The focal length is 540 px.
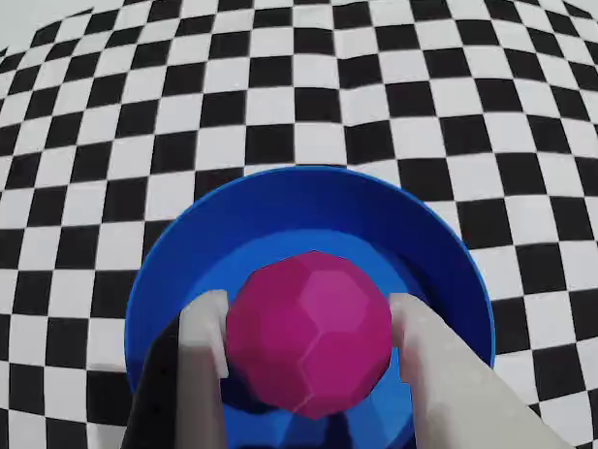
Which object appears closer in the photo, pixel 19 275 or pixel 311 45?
pixel 19 275

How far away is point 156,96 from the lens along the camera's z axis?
0.757 feet

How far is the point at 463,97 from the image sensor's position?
0.217m

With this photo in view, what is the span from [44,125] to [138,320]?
0.142 metres

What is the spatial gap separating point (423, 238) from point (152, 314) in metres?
0.087

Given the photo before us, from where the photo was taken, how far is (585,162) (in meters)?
0.203

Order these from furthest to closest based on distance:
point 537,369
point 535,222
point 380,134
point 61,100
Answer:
point 61,100
point 380,134
point 535,222
point 537,369

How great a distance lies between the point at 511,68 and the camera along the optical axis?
22.3 centimetres

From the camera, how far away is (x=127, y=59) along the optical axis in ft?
0.805

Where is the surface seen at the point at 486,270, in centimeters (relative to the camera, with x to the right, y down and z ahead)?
(6.7, 1.7, 18.3)

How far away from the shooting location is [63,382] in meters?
0.172

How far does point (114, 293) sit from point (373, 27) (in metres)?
0.171

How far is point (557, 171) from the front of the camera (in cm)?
20.0

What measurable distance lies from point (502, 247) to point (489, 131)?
2.07 inches

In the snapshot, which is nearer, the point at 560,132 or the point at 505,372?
the point at 505,372

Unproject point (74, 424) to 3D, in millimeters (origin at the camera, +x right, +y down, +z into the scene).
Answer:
(-85, 73, 164)

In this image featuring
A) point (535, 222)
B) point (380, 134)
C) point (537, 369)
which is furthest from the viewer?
point (380, 134)

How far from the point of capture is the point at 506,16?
24.0cm

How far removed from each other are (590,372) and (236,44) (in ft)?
0.699

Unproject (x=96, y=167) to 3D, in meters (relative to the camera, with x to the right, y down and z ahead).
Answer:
(-0.090, -0.025, 0.216)

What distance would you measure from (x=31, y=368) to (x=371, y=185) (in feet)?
0.481

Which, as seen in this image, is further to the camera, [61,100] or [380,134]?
[61,100]

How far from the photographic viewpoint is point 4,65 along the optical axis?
0.851 ft
